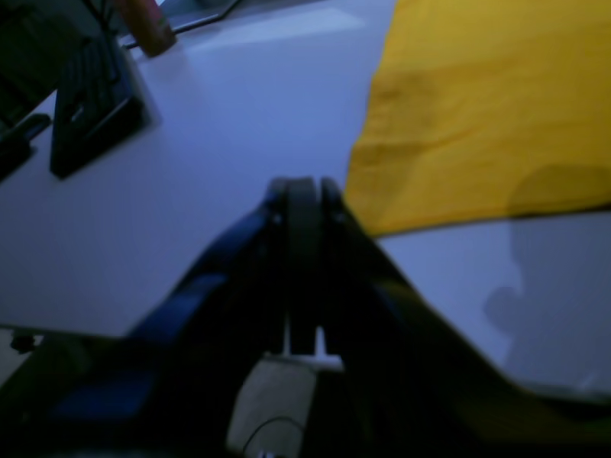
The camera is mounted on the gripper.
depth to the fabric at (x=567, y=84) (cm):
24.5
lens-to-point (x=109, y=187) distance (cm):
38.5
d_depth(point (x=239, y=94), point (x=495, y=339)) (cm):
24.9
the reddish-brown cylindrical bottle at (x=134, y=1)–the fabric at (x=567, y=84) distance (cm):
56.3
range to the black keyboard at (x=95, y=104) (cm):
47.2
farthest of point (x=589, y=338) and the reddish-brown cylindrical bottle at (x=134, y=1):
reddish-brown cylindrical bottle at (x=134, y=1)
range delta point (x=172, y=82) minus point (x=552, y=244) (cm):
33.0
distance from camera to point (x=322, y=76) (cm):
37.6
